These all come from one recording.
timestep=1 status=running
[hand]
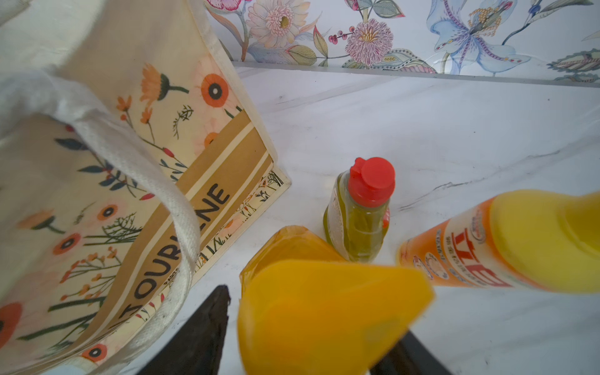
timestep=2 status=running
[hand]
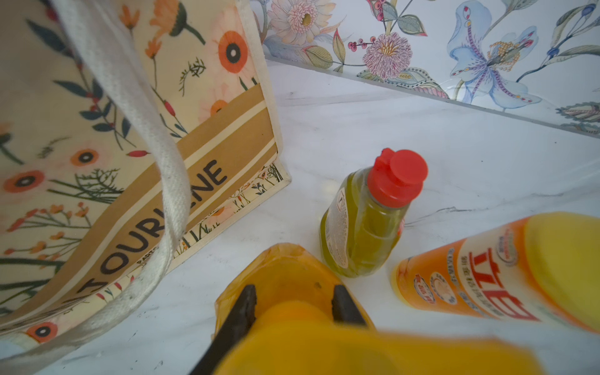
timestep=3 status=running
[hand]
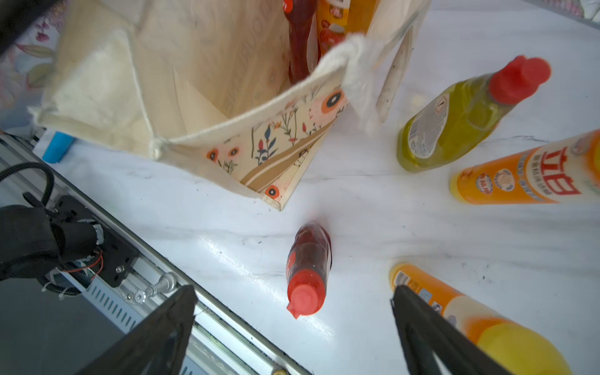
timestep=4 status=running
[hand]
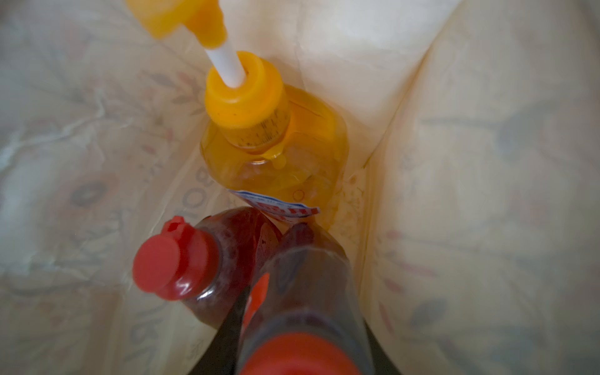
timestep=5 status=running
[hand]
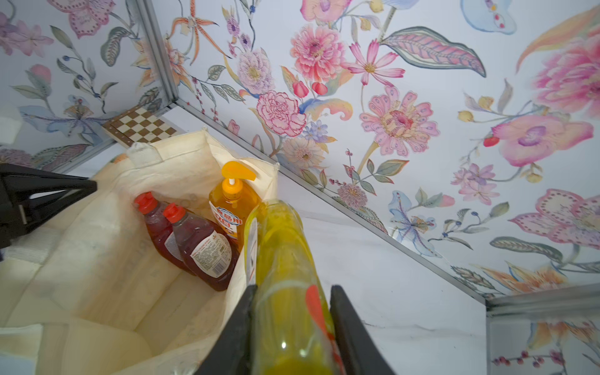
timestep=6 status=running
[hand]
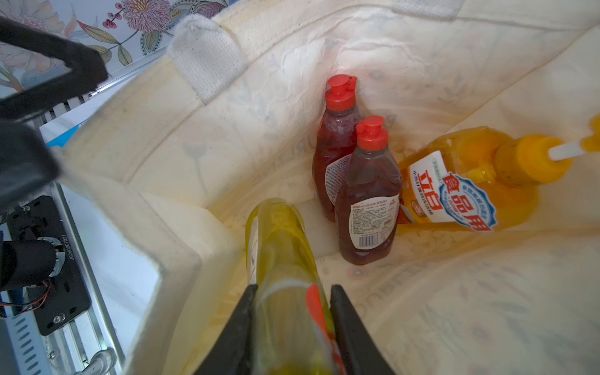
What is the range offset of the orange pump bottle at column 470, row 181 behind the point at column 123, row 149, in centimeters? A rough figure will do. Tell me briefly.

Close to 6 centimetres.

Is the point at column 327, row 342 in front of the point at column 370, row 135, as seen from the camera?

yes

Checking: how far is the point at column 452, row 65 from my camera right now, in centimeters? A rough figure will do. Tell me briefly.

Its depth is about 17 centimetres.

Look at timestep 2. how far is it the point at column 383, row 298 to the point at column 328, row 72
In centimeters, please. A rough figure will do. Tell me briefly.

Approximately 41 centimetres.

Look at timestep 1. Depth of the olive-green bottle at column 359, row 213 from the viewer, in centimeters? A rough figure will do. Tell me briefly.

It's roughly 16 centimetres from the lens.

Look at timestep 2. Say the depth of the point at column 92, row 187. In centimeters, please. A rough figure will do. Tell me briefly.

The point at column 92, row 187 sits about 13 centimetres away.

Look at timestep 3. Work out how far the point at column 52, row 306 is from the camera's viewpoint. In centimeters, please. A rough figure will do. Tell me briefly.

Depth: 39 centimetres.

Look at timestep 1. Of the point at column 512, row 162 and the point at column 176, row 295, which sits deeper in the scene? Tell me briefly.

The point at column 512, row 162 is more distant.

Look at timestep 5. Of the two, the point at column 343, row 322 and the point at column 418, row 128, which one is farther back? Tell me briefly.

The point at column 418, row 128, it's more distant.

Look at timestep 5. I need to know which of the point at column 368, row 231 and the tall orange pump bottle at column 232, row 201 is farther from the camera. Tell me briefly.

The point at column 368, row 231 is deeper.

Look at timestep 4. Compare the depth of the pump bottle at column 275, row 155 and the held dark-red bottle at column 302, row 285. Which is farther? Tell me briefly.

Farther: the pump bottle

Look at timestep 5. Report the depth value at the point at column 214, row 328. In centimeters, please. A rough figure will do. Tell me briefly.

41 centimetres, roughly.

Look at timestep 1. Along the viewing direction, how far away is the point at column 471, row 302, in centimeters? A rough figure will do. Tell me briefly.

Its depth is about 27 centimetres.

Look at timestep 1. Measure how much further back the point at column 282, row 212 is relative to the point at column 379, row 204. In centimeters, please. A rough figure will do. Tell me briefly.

Roughly 20 centimetres.

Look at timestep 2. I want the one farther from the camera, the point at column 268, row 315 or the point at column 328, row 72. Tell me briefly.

Looks like the point at column 328, row 72.

